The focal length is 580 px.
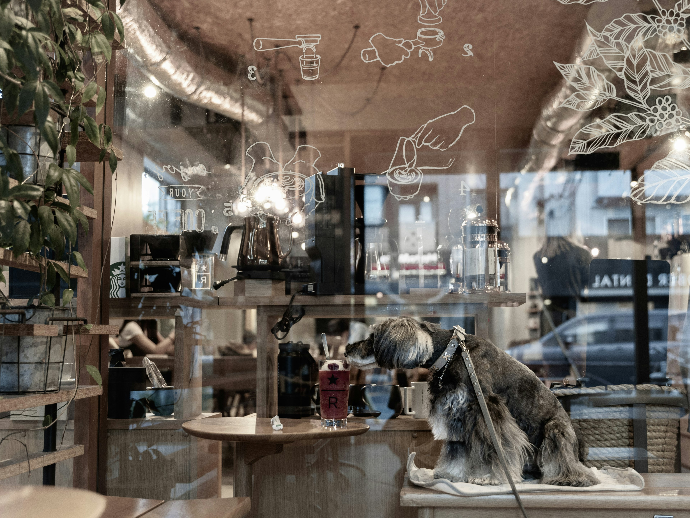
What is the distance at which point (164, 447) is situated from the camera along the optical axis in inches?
92.4

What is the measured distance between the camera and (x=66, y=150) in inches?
57.5

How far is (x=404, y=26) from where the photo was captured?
2.39 metres

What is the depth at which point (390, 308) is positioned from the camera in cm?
230

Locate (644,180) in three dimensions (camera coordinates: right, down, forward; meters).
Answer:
(1.18, -0.31, 2.28)

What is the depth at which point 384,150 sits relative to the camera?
237cm

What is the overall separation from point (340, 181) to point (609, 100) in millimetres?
1125

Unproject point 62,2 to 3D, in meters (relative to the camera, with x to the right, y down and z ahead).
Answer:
(-0.82, -0.75, 1.68)

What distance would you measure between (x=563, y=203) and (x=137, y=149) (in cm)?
179

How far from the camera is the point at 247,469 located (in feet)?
6.44

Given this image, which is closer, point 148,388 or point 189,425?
point 189,425

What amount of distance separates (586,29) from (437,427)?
1.70 meters

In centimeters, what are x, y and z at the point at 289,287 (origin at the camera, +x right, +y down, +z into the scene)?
(-23, 11, 235)

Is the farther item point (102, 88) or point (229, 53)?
point (229, 53)

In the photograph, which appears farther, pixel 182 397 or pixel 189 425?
pixel 182 397

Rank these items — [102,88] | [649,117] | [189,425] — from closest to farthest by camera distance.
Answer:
[102,88]
[189,425]
[649,117]

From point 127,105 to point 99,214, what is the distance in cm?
49

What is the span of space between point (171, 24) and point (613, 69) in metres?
1.85

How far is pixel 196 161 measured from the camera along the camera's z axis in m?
2.44

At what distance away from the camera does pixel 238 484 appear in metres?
1.97

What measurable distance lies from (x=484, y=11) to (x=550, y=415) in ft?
5.29

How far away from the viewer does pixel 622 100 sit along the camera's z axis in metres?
2.31

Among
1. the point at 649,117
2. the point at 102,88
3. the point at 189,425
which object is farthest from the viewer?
the point at 649,117
